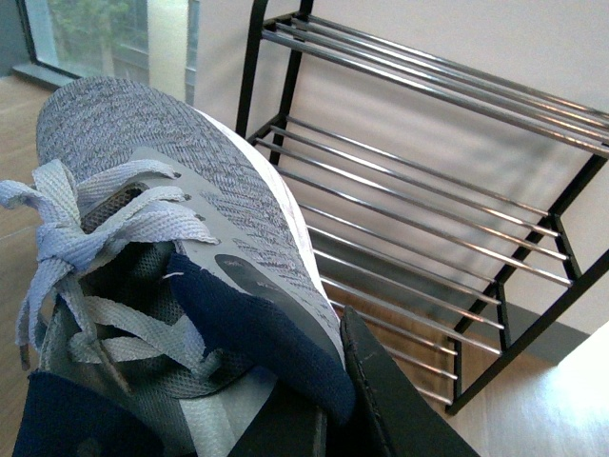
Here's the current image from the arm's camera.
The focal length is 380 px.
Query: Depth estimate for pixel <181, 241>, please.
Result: 9.0cm
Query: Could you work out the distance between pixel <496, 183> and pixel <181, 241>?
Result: 63.8cm
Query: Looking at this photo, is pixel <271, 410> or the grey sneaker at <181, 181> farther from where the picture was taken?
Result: the grey sneaker at <181, 181>
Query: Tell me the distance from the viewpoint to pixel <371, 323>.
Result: 73.9cm
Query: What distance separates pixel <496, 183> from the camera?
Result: 62.1cm
